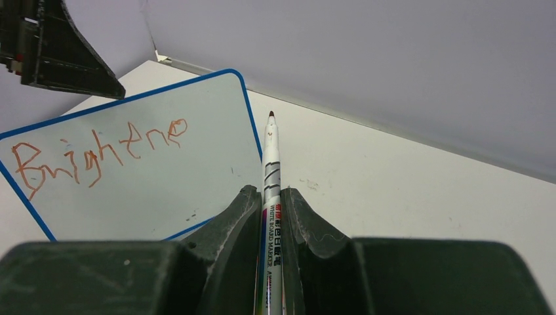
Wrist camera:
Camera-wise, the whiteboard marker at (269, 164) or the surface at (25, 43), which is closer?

whiteboard marker at (269, 164)

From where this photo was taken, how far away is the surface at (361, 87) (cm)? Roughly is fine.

62

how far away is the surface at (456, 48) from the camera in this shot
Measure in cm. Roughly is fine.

48

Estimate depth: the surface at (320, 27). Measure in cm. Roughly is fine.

57

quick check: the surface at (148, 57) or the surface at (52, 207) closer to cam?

surface at (52, 207)

